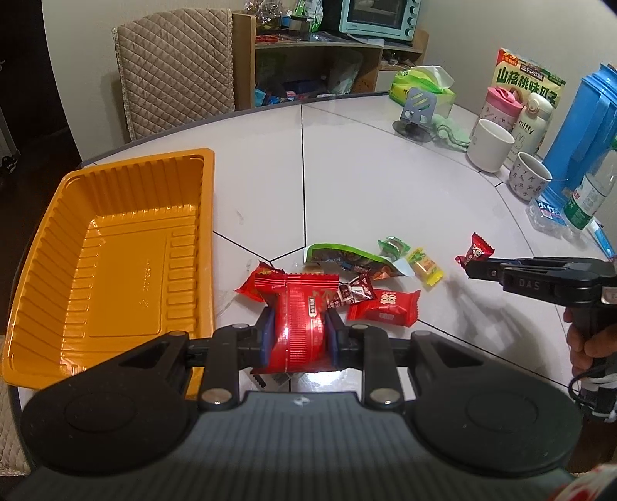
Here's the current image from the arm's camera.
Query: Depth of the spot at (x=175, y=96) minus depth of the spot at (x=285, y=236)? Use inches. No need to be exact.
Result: Roughly 22 inches.
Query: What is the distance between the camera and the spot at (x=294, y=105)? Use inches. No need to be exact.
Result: Roughly 22 inches.
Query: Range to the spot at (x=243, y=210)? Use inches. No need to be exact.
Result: Roughly 14 inches.
